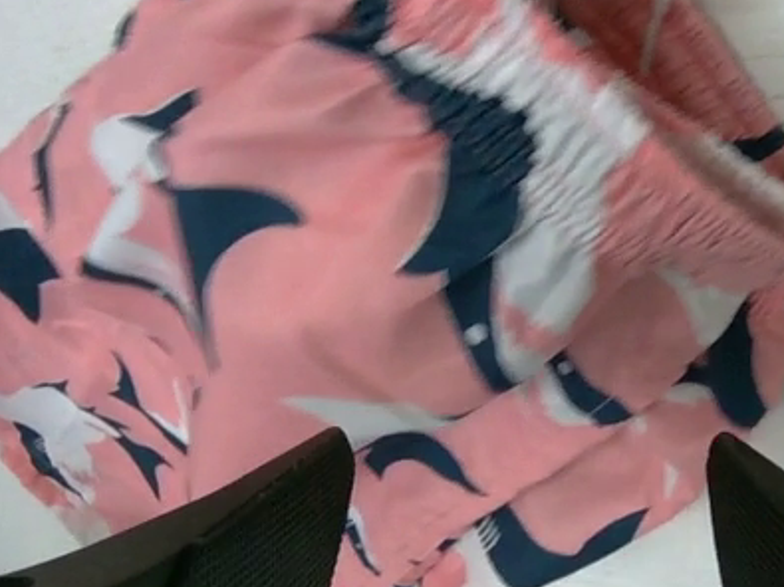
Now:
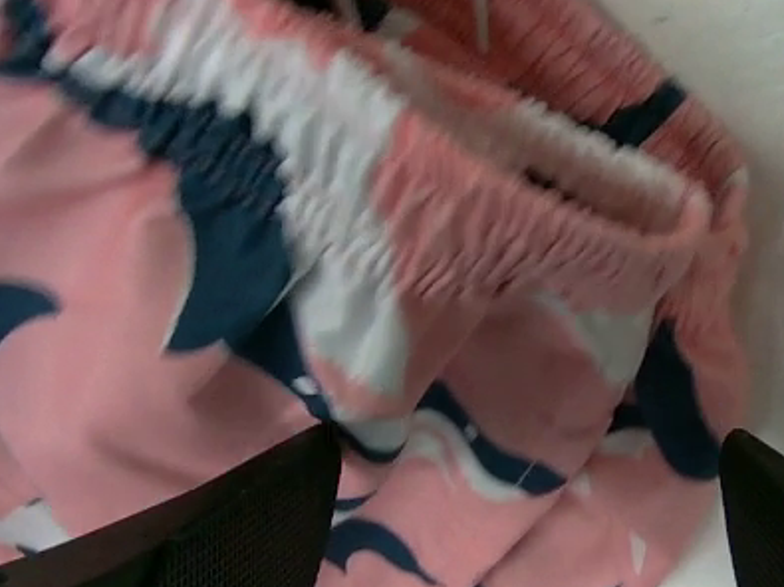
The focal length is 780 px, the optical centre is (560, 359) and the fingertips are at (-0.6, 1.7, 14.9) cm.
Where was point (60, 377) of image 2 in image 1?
[293, 272]
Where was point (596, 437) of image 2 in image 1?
[666, 385]
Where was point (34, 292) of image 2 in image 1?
[285, 206]
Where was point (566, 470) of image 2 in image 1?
[635, 408]
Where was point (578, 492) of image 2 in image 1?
[633, 429]
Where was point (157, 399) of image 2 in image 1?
[373, 307]
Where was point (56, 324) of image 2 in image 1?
[296, 233]
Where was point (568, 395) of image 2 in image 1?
[658, 349]
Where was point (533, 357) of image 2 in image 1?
[640, 315]
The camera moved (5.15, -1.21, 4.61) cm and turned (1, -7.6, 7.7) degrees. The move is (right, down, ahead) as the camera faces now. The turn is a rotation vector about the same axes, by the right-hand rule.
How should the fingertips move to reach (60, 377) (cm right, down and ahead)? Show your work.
Same point in image 1: (293, 272)
Lens distortion: small
Corrected for the turn = (293, 272) rotated by (-1, 7.6, -7.7) degrees = (396, 317)
Parallax in x = 396 − 60 = 336 px
Pixels from centre = 396 − 560 = -164 px
Depth = (focal length × move right − pixels from centre × move ahead) ÷ parallax = (780 × 5.15 − (-164) × 4.61) ÷ 336 = (4017 − (-756.04)) ÷ 336 = 4773.04 ÷ 336 = 14.2 cm
Right of the camera = (x − centre x) × depth ÷ focal length = (60 − 560) × 14.2 ÷ 780 = -9.1 cm
Down from the camera = (y − centre y) × depth ÷ focal length = (377 − 359) × 14.2 ÷ 780 = 0.3 cm
Offset = (right, down, depth) − fingertips = (-9.1, 0.3, 14.2) − (-0.6, 1.7, 14.9) = (-8.5, -1.4, -0.7) cm
Between the fingers? no
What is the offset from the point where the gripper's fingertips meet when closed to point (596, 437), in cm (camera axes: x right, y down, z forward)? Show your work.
Same point in image 1: (666, 385)
Lens distortion: small
Corrected for the turn = (666, 385) rotated by (-1, 7.6, -7.7) degrees = (777, 378)
Parallax in x = 777 − 596 = 181 px
Pixels from centre = 777 − 560 = 217 px
Depth = (focal length × move right − pixels from centre × move ahead) ÷ parallax = (780 × 5.15 − 217 × 4.61) ÷ 181 = (4017 − 1000.37) ÷ 181 = 3016.63 ÷ 181 = 16.7 cm
Right of the camera = (x − centre x) × depth ÷ focal length = (596 − 560) × 16.7 ÷ 780 = 0.8 cm
Down from the camera = (y − centre y) × depth ÷ focal length = (437 − 359) × 16.7 ÷ 780 = 1.7 cm
Offset = (right, down, depth) − fingertips = (0.8, 1.7, 16.7) − (-0.6, 1.7, 14.9) = (1.4, 0.0, 1.8) cm
Between the fingers? maybe
